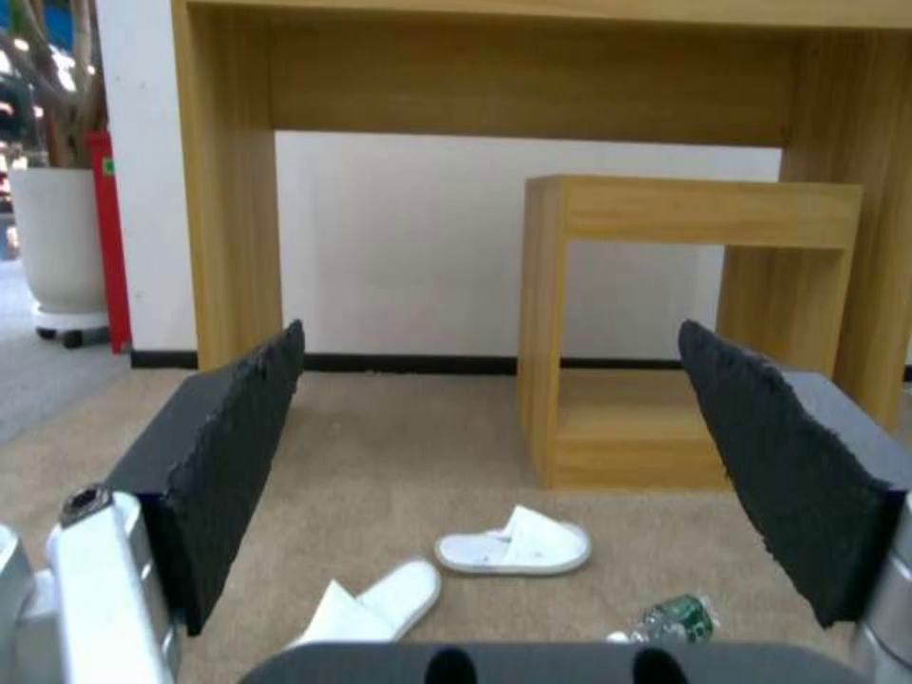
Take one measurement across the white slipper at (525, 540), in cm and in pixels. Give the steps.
True size ≈ 23.3 cm
Edges: (439, 540), (589, 540)
Apparent size = 589 − 439 = 150 px
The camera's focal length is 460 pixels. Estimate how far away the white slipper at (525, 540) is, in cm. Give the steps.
Distance = focal length × true size / apparent size = 460 × 23.3 / 150 = 71.5 cm
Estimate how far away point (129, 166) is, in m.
1.350
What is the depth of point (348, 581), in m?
0.674
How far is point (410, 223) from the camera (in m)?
1.389
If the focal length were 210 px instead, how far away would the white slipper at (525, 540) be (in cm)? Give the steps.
Distance = focal length × true size / apparent size = 210 × 23.3 / 150 = 32.6 cm
